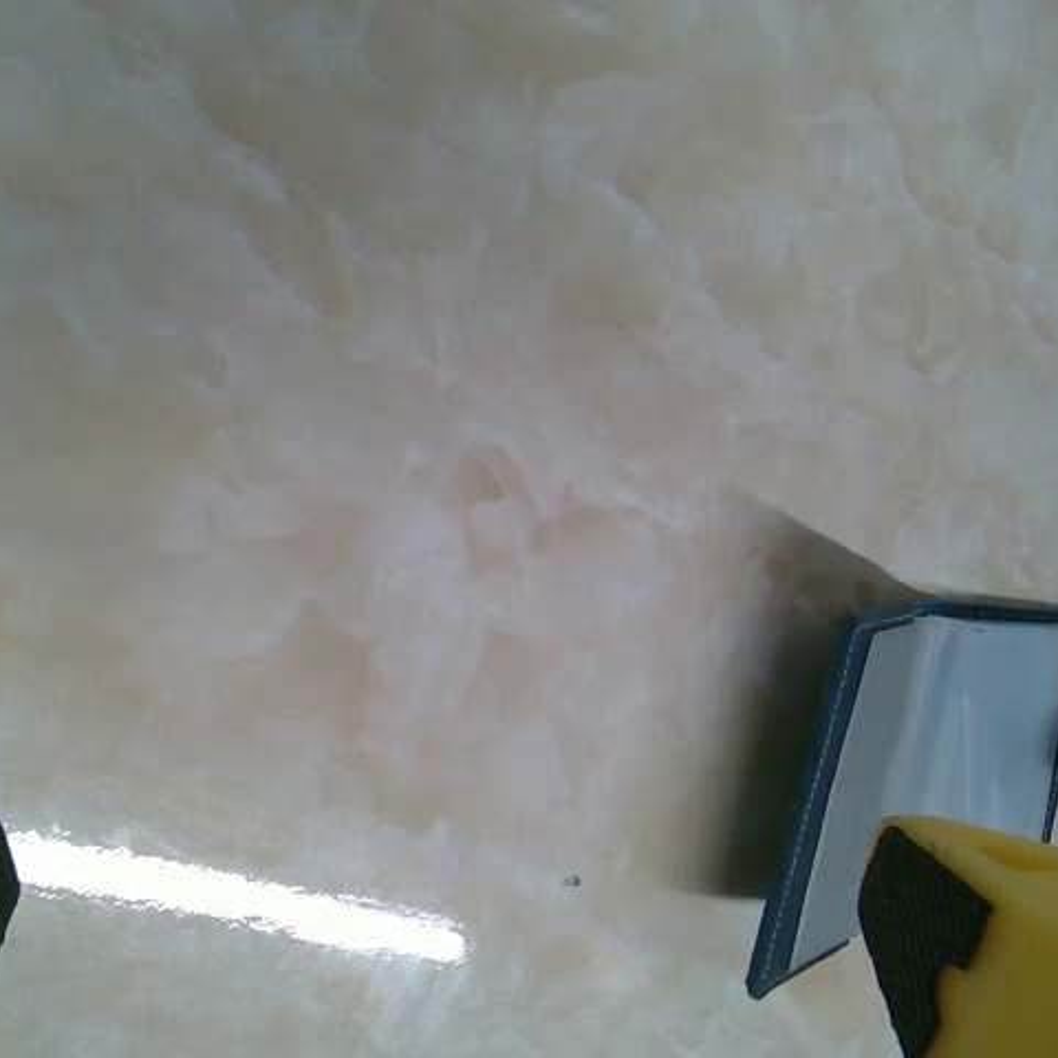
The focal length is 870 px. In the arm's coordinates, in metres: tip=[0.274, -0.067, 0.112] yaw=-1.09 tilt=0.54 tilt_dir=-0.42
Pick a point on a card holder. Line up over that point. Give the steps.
Card holder: at (937, 772)
Where the gripper would land: (230, 642)
Error right in the picture ≈ 0.211 m
Error up in the picture ≈ -0.060 m
Picture right, in the arm's axes = (cos(yaw), sin(yaw)) = (cos(-1.09), sin(-1.09)) = (0.462, -0.887)
Picture up, in the arm's axes = (-sin(yaw), cos(yaw)) = (0.887, 0.462)
Move = error right × picture right + error up × picture up = 0.211 × (0.462, -0.887) + (-0.060) × (0.887, 0.462) = (0.044, -0.215) m
Goal = tip + move = (0.274, -0.067) + (0.044, -0.215) = (0.318, -0.282) m
Length of the move = √(0.044² + (-0.215)²) = 0.219 m
Lined up already (within 0.02 m)? 0.219 ≥ 0.02, so no
